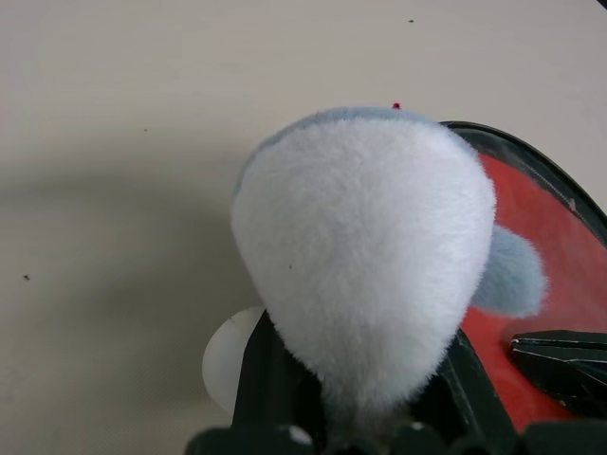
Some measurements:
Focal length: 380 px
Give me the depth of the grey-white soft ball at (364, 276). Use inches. 2.2
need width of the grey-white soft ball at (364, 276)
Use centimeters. 4.5
